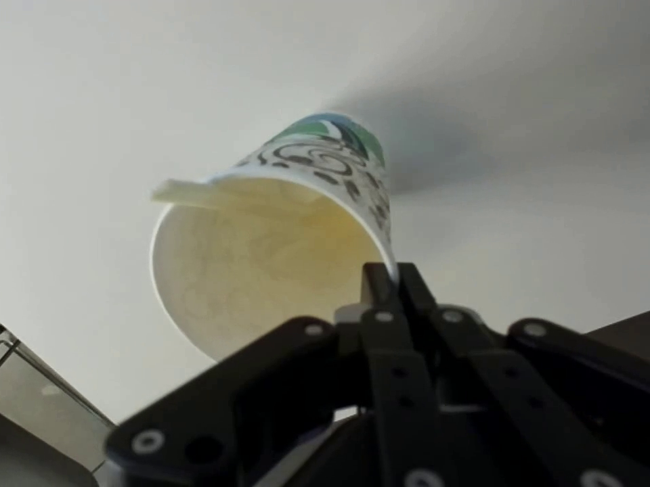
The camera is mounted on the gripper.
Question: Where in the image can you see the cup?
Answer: <258, 263>

